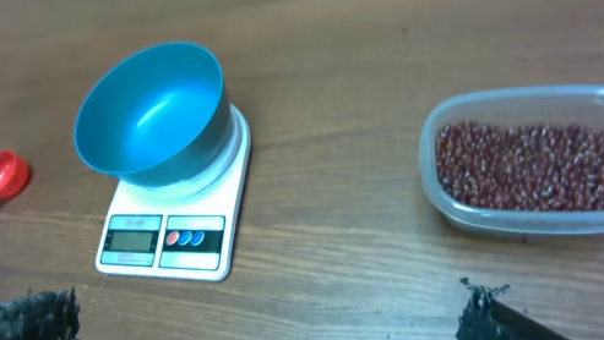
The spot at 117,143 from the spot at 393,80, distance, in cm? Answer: In the real scene, the spot at 117,143 and the spot at 393,80 are separated by 32.3 cm, point to point.
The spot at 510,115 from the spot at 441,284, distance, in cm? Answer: In the real scene, the spot at 510,115 and the spot at 441,284 are separated by 15.3 cm, point to point.
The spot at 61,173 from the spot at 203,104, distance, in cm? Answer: In the real scene, the spot at 61,173 and the spot at 203,104 are separated by 23.2 cm, point to point.
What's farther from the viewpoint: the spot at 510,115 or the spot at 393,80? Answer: Between the spot at 510,115 and the spot at 393,80, the one lying at greater depth is the spot at 393,80.
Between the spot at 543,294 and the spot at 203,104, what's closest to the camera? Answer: For the spot at 543,294 versus the spot at 203,104, closer to the camera is the spot at 543,294.
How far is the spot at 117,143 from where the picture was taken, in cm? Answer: The depth at the spot at 117,143 is 43.3 cm.
